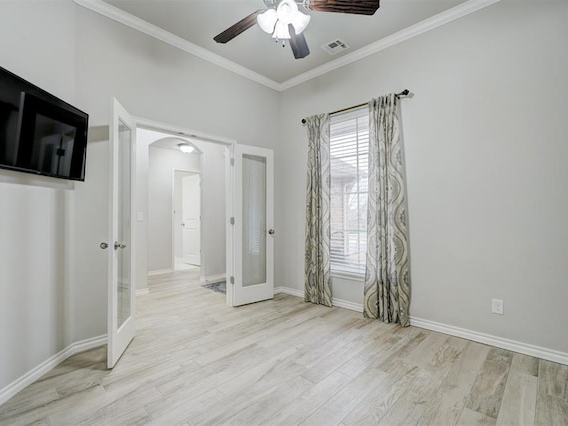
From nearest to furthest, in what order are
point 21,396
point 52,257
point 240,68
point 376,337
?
point 21,396 → point 52,257 → point 376,337 → point 240,68

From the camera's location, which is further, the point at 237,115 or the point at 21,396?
the point at 237,115

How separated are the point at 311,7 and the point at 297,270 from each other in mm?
3208

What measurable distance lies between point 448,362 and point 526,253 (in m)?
1.17

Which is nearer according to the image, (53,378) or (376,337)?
(53,378)

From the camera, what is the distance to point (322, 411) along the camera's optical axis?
5.75 feet

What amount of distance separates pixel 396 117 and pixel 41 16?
10.9ft

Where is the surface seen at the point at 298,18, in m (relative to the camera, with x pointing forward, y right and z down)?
(2.18, 0.11, -1.49)

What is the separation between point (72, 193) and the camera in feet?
7.85

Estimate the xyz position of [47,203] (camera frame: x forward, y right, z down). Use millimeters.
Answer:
(2154, -1870, -76)

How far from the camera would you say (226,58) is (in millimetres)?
3614

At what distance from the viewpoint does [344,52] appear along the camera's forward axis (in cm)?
356

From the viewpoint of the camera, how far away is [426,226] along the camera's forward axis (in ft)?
10.1

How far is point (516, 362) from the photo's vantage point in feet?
7.89

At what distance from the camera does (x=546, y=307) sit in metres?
2.48

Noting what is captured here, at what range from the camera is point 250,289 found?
3842mm

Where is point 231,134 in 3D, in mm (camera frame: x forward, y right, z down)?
(3778, -713, -1054)

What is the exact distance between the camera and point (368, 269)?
337 centimetres

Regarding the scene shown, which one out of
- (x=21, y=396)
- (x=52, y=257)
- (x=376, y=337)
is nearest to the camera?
(x=21, y=396)

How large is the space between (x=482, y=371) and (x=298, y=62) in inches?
149

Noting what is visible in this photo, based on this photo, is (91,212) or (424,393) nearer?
(424,393)

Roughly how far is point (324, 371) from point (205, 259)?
11.1 feet

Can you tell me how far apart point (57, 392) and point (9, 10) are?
2.62 metres
